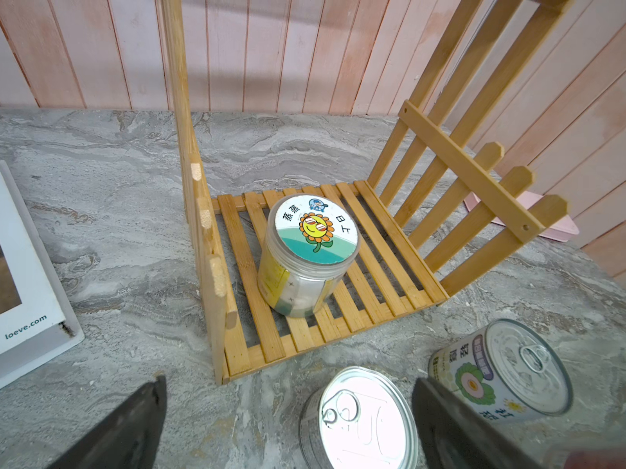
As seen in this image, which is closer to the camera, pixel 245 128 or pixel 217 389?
pixel 217 389

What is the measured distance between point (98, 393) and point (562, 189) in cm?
82.5

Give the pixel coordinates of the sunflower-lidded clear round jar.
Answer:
[317, 227]

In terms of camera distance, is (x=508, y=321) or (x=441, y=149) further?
(x=441, y=149)

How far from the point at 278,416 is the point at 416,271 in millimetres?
228

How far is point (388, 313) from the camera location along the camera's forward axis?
11.85 inches

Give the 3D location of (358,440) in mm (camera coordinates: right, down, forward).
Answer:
(31, 135, 185)

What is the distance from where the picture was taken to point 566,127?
1.912ft

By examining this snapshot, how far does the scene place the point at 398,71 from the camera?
2.121 ft

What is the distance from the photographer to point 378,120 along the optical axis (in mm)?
636

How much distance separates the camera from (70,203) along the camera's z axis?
0.954 ft

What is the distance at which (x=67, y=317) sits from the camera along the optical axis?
0.220 m

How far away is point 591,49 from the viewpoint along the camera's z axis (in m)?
0.540

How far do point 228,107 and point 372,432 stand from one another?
55.1cm

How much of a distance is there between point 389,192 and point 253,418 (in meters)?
0.317

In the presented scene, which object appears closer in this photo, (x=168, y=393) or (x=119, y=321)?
(x=168, y=393)

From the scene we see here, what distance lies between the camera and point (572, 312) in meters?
0.421

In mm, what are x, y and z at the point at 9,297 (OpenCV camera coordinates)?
(-238, 46, 183)
